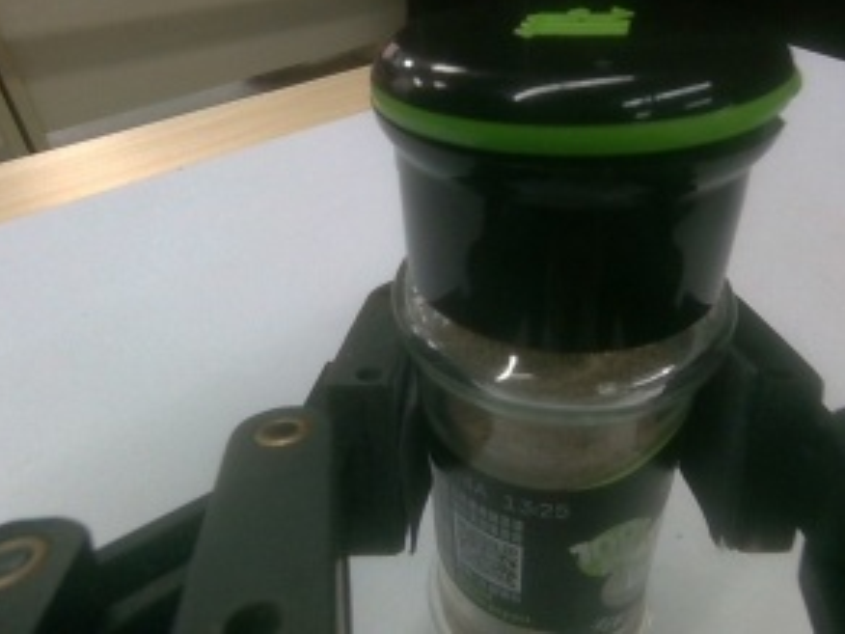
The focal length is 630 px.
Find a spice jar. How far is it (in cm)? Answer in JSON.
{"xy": [583, 123], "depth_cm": 4.6}
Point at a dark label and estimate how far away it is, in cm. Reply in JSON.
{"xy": [542, 551], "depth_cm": 7.6}
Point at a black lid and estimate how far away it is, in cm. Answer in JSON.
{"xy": [664, 76], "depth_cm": 4.7}
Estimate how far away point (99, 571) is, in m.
0.06
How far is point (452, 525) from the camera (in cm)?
8.2
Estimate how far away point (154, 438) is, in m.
0.17
